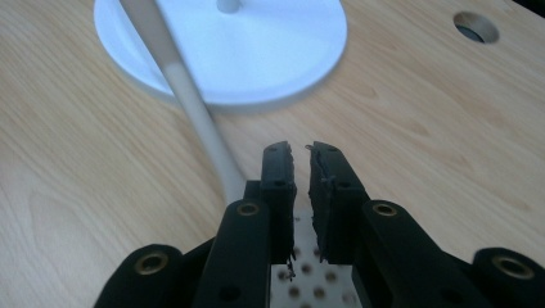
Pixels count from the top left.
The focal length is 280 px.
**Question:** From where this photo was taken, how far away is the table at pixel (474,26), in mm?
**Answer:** About 306 mm

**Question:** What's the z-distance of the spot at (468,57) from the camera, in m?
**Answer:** About 0.266 m

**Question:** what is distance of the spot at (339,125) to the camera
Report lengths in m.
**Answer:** About 0.210 m

